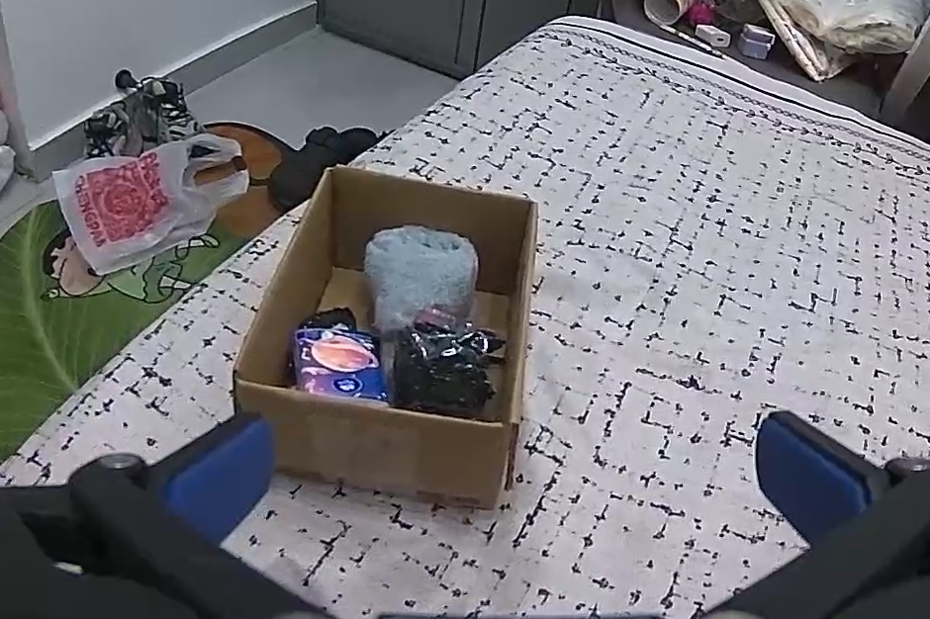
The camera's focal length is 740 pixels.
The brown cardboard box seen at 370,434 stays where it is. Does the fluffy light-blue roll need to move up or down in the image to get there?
Down
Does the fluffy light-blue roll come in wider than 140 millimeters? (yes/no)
No
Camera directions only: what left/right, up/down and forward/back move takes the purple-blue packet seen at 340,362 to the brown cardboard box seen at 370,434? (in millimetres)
30 millimeters to the right, 29 millimeters down, 59 millimeters back
